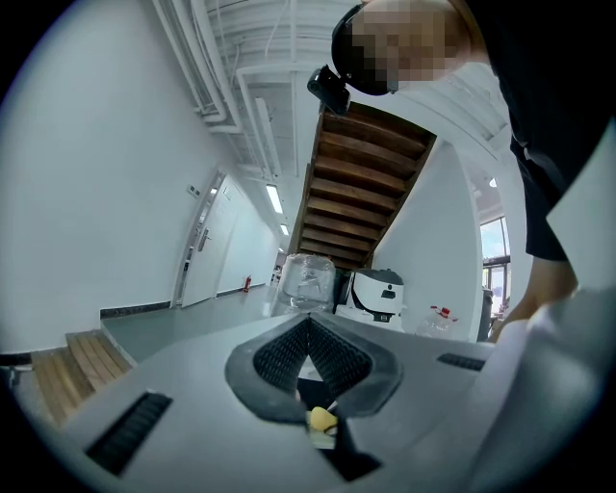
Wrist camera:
> For the spot at pixel (x=271, y=115) and the spot at pixel (x=219, y=240), whose distance to the camera is larger?
The spot at pixel (x=219, y=240)
> Tell me the distance between the camera and the spot at pixel (x=391, y=275).
1.31 metres
> Estimate depth: the spot at pixel (x=330, y=203).
1.89 metres
> Could you check which is nearer to the camera, the spot at pixel (x=334, y=203) or the spot at pixel (x=302, y=285)?
The spot at pixel (x=302, y=285)
